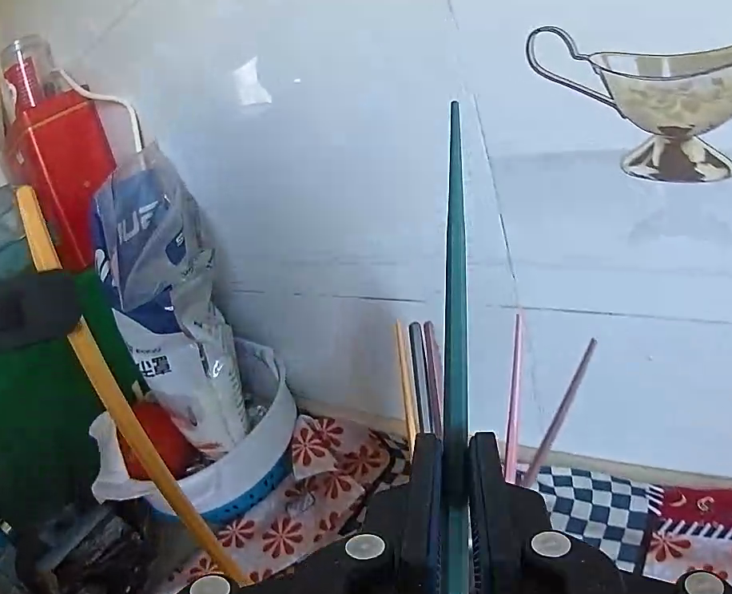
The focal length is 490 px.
Estimate the camera's range to the surface at <661, 226>. Give it in cm. Just the number. 20.8
Estimate the camera's range to the surface at <64, 548>. Give it in cm. Just the number. 37.6
Estimate the camera's range to the surface at <339, 280>. Give it in cm. Just the number. 37.4
Estimate the camera's range to the surface at <356, 233>. Give it in cm. Just the number. 33.7
Estimate the camera's range to the surface at <416, 227>. Give it in cm. Just the number. 30.3
Estimate the camera's range to the surface at <40, 453>. Give it in cm. Just the number. 41.1
Find the depth of the surface at <483, 274>. Give it in cm. Just the number. 29.1
